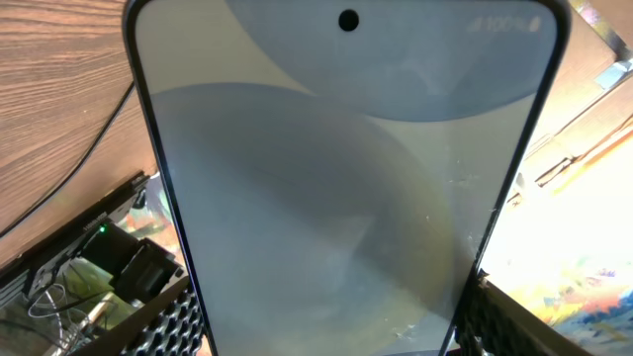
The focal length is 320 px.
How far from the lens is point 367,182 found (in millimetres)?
73

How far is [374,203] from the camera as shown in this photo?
76 millimetres

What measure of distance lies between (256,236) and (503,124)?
0.202ft

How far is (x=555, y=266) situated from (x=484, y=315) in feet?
4.264

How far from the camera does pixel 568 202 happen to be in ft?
3.203

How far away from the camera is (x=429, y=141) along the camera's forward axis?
6.8 centimetres

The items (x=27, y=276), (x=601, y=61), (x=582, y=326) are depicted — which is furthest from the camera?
(x=582, y=326)

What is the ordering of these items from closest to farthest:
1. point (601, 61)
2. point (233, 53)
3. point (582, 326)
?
point (233, 53) < point (601, 61) < point (582, 326)

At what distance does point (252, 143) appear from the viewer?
6.9cm

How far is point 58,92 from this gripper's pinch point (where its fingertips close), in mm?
293

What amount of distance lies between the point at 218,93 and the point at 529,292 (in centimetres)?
139.9

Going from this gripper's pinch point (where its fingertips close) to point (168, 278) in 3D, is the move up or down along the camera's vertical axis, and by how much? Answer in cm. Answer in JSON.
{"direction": "down", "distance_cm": 11.0}

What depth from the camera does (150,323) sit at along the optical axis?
0.252ft

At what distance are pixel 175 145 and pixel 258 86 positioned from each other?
0.023 metres

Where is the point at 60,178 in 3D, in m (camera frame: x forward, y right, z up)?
(0.357, -0.288, 0.000)

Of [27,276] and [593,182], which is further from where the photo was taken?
[593,182]

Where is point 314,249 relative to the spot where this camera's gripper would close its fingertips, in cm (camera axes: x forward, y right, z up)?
(-1.2, 0.0, 1.5)

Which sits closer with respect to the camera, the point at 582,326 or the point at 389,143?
the point at 389,143

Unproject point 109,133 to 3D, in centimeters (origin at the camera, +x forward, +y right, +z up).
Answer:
(38.7, -25.3, 5.5)

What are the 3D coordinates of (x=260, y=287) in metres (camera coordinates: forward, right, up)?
(0.090, -0.016, -0.030)

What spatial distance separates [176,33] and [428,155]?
5.5 centimetres

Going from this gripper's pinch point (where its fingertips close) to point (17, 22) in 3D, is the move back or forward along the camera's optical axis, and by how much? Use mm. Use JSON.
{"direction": "forward", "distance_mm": 99}

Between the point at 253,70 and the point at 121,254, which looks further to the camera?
the point at 121,254

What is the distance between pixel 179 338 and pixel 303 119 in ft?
0.238

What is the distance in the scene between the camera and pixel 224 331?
0.098 metres

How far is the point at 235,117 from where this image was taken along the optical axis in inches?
2.58

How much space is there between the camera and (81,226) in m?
0.455
